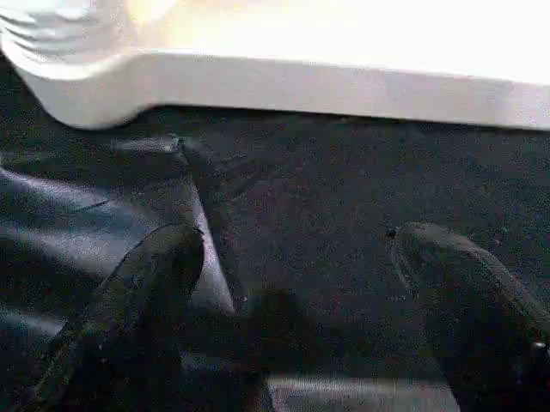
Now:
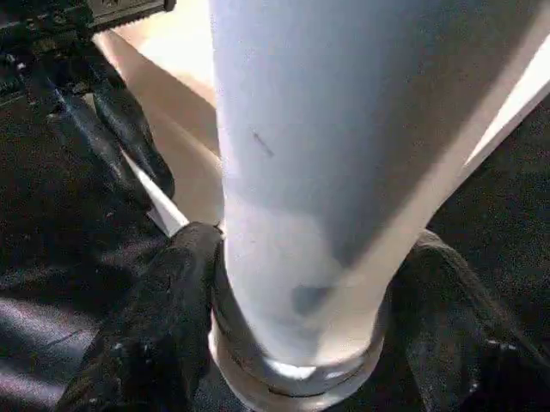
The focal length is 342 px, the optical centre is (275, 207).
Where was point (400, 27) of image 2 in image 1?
out of view
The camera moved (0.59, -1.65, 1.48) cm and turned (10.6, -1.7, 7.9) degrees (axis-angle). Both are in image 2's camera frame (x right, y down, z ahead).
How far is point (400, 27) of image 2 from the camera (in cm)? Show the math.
Match in image 1: out of view, so can't triangulate
Depth ≈ 3.8 cm
